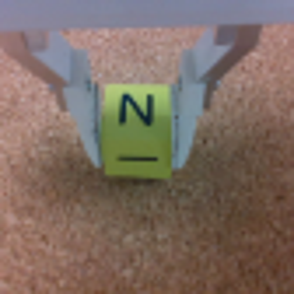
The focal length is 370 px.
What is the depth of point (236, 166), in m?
0.21
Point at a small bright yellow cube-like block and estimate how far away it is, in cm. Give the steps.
Pixel: (134, 141)
Edge pixels: (136, 85), (136, 176)
Size in pixels = 176 - 85 = 91 px
Physical size ~ 4.5 cm
Depth = focal length * physical size / size in pixels = 370 * 4.5 / 91 = 18.3 cm
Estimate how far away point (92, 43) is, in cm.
27.6
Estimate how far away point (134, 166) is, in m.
0.18
